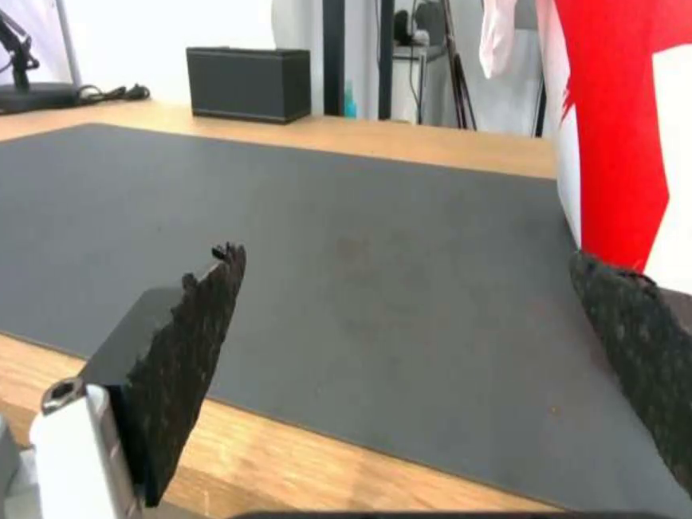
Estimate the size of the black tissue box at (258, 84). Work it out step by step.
Physical size ≈ 22.9 cm
Endpoints: (190, 82), (309, 87)
Size in the image = sqrt((309 - 190)^2 + (87 - 82)^2) = 119 px
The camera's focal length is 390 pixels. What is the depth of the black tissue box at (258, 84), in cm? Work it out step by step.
Distance = focal length * physical size / size in the image = 390 * 22.9 / 119 = 75.1 cm
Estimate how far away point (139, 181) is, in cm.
47.8
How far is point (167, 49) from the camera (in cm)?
87.8
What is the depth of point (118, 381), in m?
0.078
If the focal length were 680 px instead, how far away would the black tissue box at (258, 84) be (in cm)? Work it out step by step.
Distance = focal length * physical size / size in the image = 680 * 22.9 / 119 = 130.9 cm
